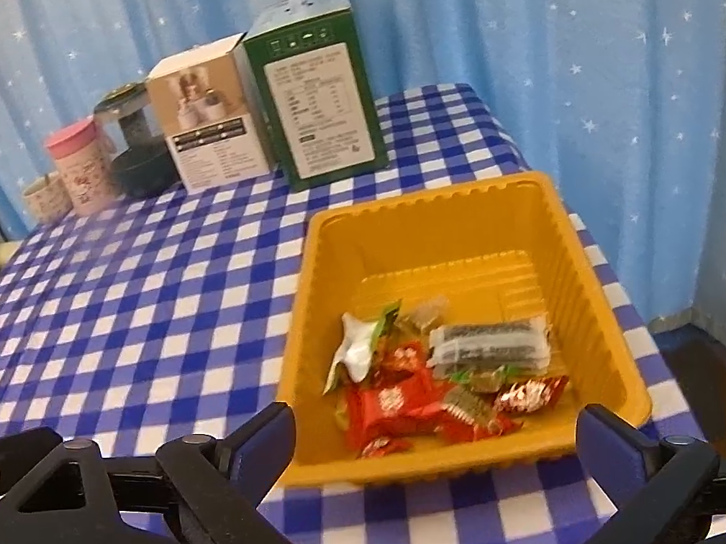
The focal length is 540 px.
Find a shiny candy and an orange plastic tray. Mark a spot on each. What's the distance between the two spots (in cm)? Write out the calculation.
Shiny candy: at (532, 396), depth ~ 33.9 cm
Orange plastic tray: at (589, 283), depth ~ 34.6 cm
Offset in the image plane ~ 8.3 cm
Depth offset = 34.6 - 33.9 = 0.7 cm
Straight-line distance = sqrt(offset in the image plane**2 + depth offset**2) = sqrt(8.3**2 + 0.7**2) = 8.3 cm
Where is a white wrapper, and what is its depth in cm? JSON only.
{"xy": [355, 351], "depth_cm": 36.8}
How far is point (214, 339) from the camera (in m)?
0.465
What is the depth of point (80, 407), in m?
0.422
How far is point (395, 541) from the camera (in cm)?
29.9
